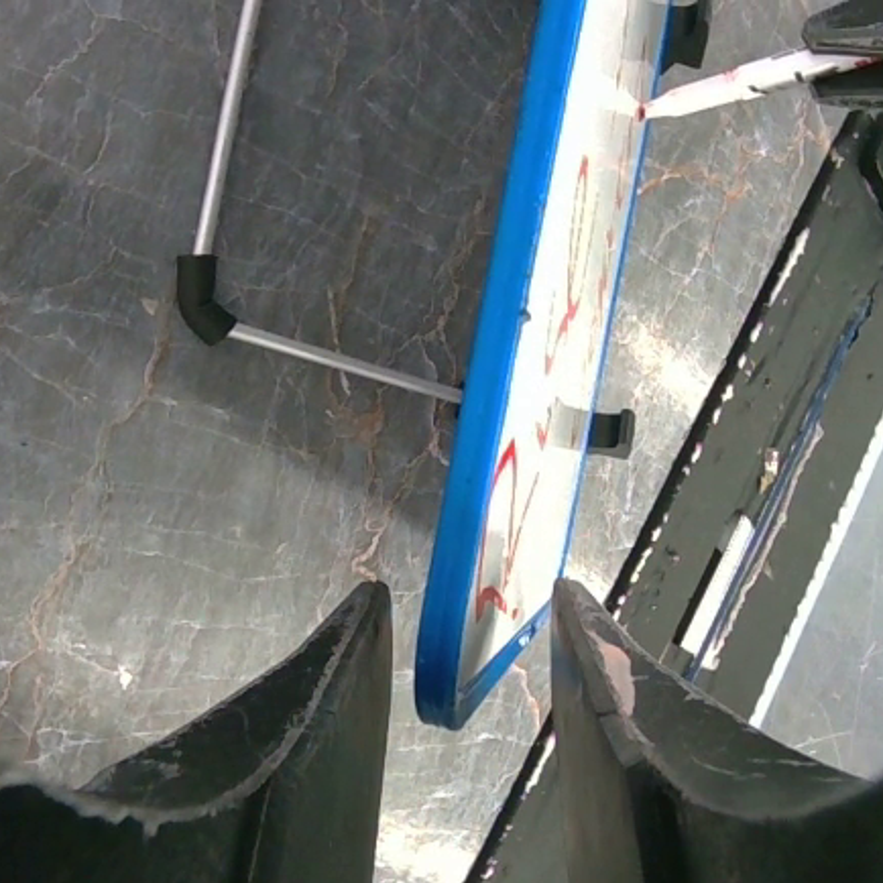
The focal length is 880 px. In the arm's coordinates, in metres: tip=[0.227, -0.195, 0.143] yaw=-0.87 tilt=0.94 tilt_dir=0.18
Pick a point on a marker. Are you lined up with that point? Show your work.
Marker: pixel (792, 70)
Where the gripper would land if lowered vertically: (469, 601)
Gap right in the picture: about 0.144 m
Gap up in the picture: about 0.129 m
Picture right, in the arm's axes = (cos(yaw), sin(yaw)) = (cos(-0.87), sin(-0.87)) = (0.645, -0.764)
Picture up, in the arm's axes = (-sin(yaw), cos(yaw)) = (0.764, 0.645)
Move = gap right * picture right + gap up * picture up = 0.144 * (0.645, -0.764) + 0.129 * (0.764, 0.645) = (0.191, -0.027) m
Goal = tip + move = (0.227, -0.195) + (0.191, -0.027) = (0.418, -0.222) m
Distance to move = sqrt(0.191^2 + (-0.027)^2) = 0.193 m
Lined up (within 0.02 m)? 0.193 >= 0.02, so no
